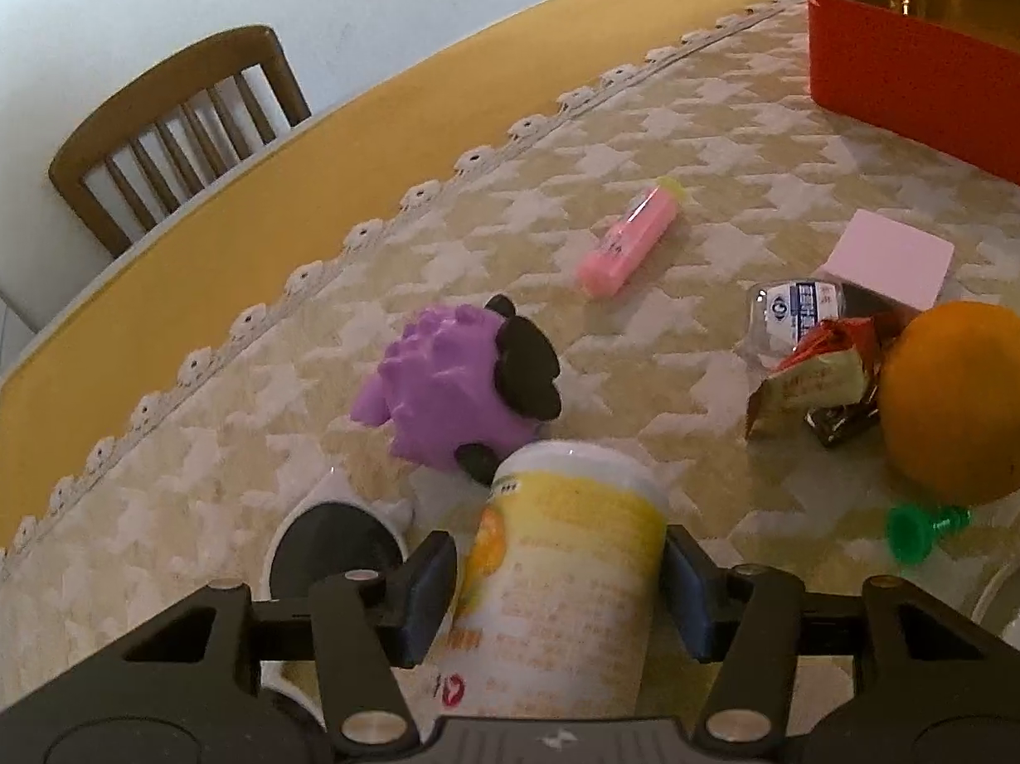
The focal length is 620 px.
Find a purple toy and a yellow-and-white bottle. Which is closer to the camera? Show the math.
Purple toy: pixel (449, 392), depth ≈ 16.3 cm
Yellow-and-white bottle: pixel (565, 566), depth ≈ 11.8 cm
Comparison: 11.8 < 16.3
Closer: yellow-and-white bottle
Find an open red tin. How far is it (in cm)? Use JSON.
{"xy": [971, 118], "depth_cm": 21.1}
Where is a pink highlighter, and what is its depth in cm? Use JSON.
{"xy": [631, 239], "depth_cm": 22.0}
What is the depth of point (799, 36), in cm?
32.3
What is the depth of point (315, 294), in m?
0.266
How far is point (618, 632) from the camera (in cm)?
11.3
